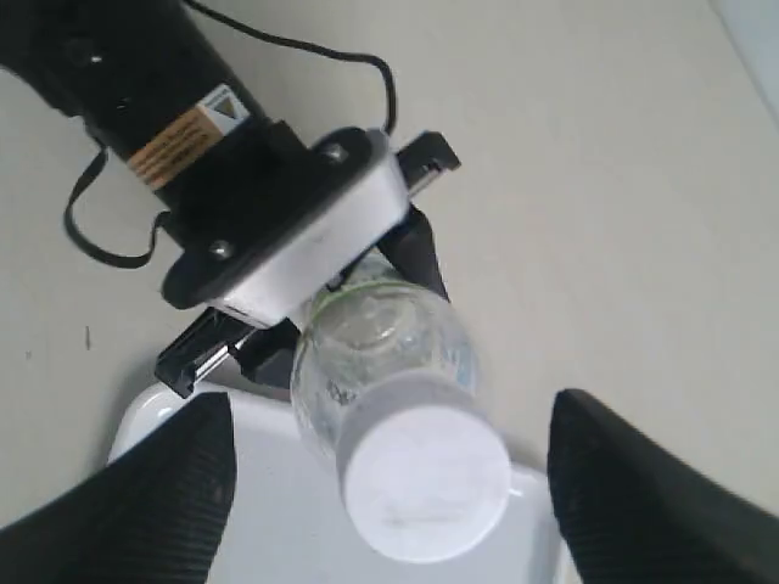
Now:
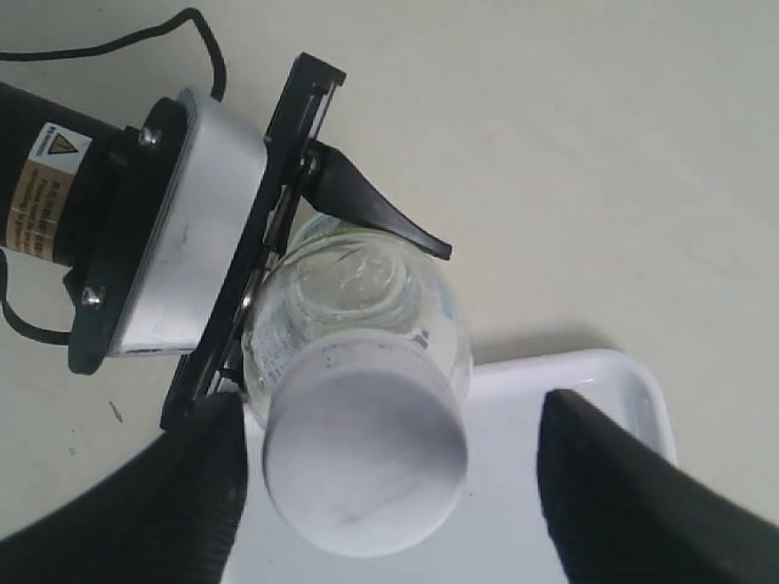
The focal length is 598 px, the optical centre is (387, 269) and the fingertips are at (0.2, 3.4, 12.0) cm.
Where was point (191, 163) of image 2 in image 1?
[358, 189]
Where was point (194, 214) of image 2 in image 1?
[337, 225]
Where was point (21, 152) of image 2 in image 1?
[189, 96]
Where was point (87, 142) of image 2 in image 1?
[245, 115]
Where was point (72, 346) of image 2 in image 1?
[177, 279]
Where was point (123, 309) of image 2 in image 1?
[233, 269]
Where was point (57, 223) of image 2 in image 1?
[188, 165]
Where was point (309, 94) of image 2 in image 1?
[423, 164]
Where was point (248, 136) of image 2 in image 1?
[399, 187]
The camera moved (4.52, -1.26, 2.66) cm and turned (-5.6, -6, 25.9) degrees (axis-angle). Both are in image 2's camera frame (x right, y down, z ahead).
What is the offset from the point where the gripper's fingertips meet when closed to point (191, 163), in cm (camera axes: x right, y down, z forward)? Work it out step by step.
Same point in image 1: (358, 189)
Lens distortion: small
With the camera's turn undone = (358, 189) rotated by (5.6, 6, -25.9) degrees = (373, 138)
Shift in x = 373 - 191 = 182 px
Pixels from centre = 373 - 387 = -14 px
Depth = (focal length * move right - pixels from centre * move ahead) / shift = (598 * 4.52 - (-14) * 2.66) / 182 = (2702.96 - (-37.24)) / 182 = 2740.2 / 182 = 15.1 cm
Right of the camera = (x - centre x) * depth / focal length = (191 - 387) * 15.1 / 598 = -4.9 cm
Down from the camera = (y - centre y) * depth / focal length = (163 - 269) * 15.1 / 598 = -2.7 cm
Offset = (right, down, depth) - fingertips = (-4.9, -2.7, 15.1) - (0.2, 3.4, 12.0) = (-5.1, -6.1, 3.1) cm
If I closed now, would that point be between the fingertips? no
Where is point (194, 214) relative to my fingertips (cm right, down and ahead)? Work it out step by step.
Same point in image 1: (337, 225)
Lens distortion: small
With the camera's turn undone = (337, 225) rotated by (5.6, 6, -25.9) degrees = (370, 181)
Shift in x = 370 - 194 = 176 px
Pixels from centre = 370 - 387 = -17 px
Depth = (focal length * move right - pixels from centre * move ahead) / shift = (598 * 4.52 - (-17) * 2.66) / 176 = (2702.96 - (-45.22)) / 176 = 2748.18 / 176 = 15.6 cm
Right of the camera = (x - centre x) * depth / focal length = (194 - 387) * 15.6 / 598 = -5.0 cm
Down from the camera = (y - centre y) * depth / focal length = (214 - 269) * 15.6 / 598 = -1.4 cm
Offset = (right, down, depth) - fingertips = (-5.0, -1.4, 15.6) - (0.2, 3.4, 12.0) = (-5.2, -4.8, 3.6) cm
If I closed now, would that point be between the fingertips? no
